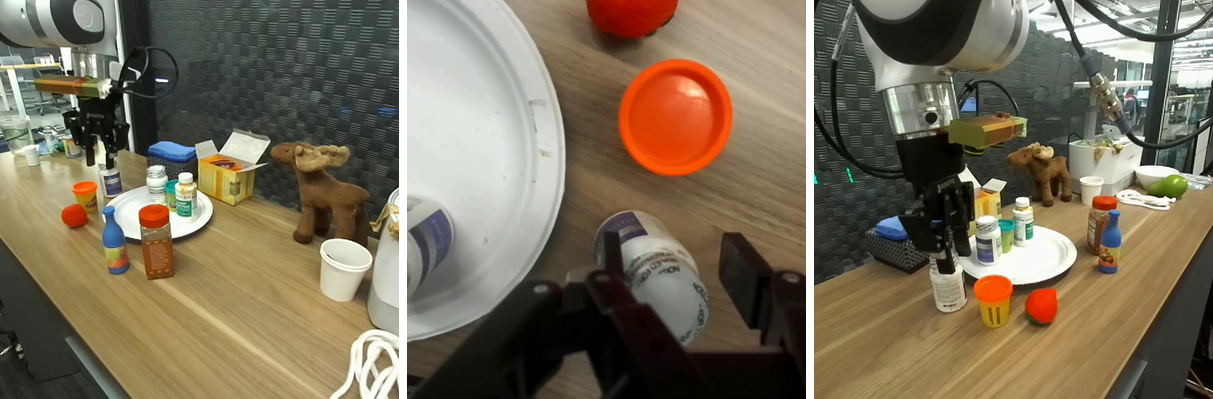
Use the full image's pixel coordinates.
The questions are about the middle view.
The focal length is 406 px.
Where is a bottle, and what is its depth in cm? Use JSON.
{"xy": [663, 265], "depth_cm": 16.3}
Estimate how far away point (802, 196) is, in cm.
24.8
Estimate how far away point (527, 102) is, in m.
0.215
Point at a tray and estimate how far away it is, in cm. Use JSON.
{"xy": [476, 133], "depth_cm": 23.0}
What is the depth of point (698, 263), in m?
0.254
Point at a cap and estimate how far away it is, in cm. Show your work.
Pixel: (671, 302)
Edge pixels: (646, 265), (705, 324)
Size in the image = √((705 − 646)² + (324 − 265)²) = 83 px
Real size ≈ 3.5 cm
Distance from the camera = focal length × real size / size in the image = 406 × 3.5 / 83 = 17.1 cm
